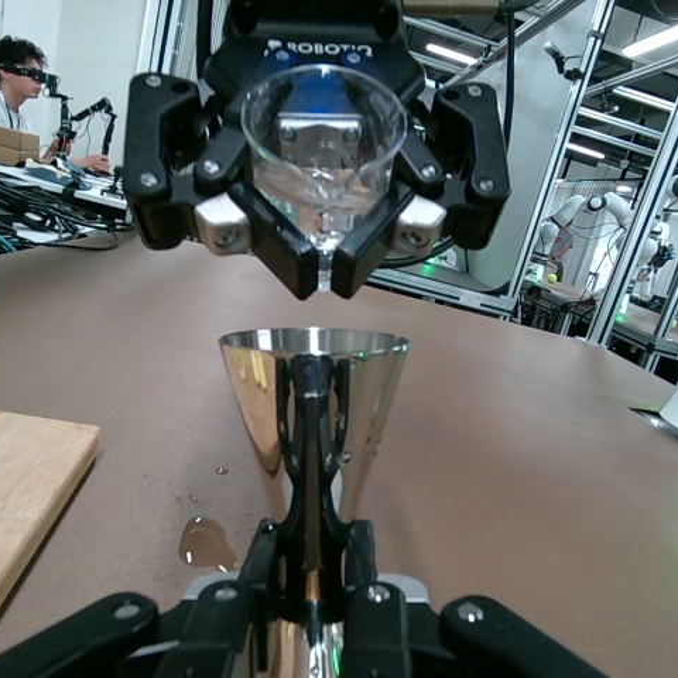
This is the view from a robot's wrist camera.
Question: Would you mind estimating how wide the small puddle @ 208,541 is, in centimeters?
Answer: 2.7 cm.

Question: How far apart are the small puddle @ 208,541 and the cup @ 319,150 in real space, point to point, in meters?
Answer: 0.205 m.

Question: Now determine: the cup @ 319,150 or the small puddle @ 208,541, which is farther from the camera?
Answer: The small puddle.

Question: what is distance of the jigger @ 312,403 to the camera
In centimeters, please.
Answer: 11.5 cm.

